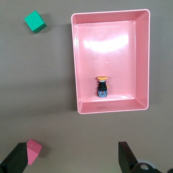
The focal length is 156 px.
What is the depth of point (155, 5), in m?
0.550
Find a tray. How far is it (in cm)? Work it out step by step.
Pixel: (142, 63)
Edges: (110, 11), (116, 111)
Apparent span = sqrt((116 - 110)**2 + (111 - 11)**2) = 100 px
True span ~ 32.0 cm
Distance from the camera = focal length * true span / apparent span = 156 * 32.0 / 100 = 49.9 cm
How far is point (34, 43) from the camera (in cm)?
57.2
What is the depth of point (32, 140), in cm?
64.7
